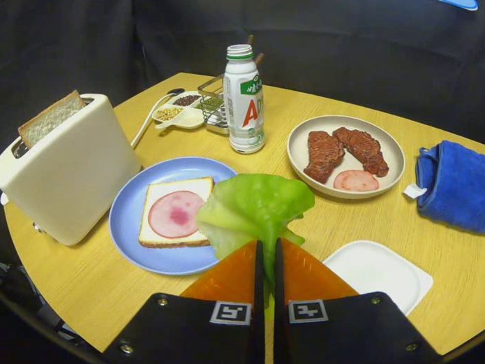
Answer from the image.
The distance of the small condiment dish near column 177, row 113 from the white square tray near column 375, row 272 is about 21.1 inches.
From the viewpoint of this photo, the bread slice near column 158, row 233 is 10.2 inches away.
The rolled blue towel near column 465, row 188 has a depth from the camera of 9.4 inches.
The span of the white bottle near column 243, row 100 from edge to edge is 2.4 inches.
